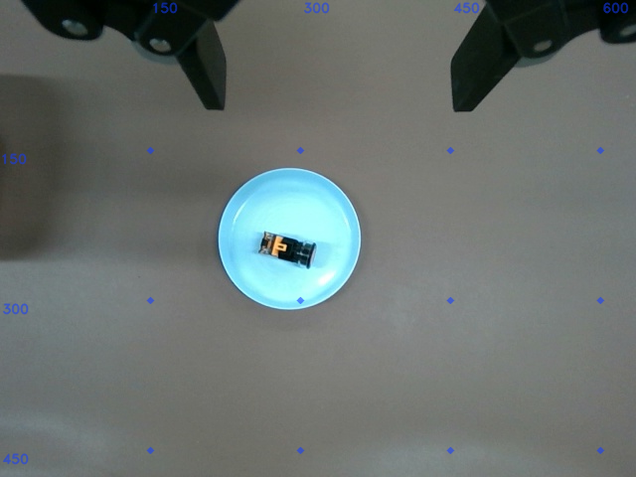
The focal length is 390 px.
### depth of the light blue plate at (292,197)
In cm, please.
Estimated at 52.6 centimetres.

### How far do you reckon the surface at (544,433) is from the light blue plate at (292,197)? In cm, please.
Looks like 46.1 centimetres.

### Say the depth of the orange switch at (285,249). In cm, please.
I'd say 48.3 centimetres.

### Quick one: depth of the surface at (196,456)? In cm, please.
I'd say 48.8 centimetres.

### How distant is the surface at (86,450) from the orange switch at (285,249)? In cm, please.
My estimate is 35.8 centimetres.

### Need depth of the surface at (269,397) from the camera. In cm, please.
It's 49.9 centimetres away.

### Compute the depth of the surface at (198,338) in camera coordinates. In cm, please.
Approximately 50.4 centimetres.

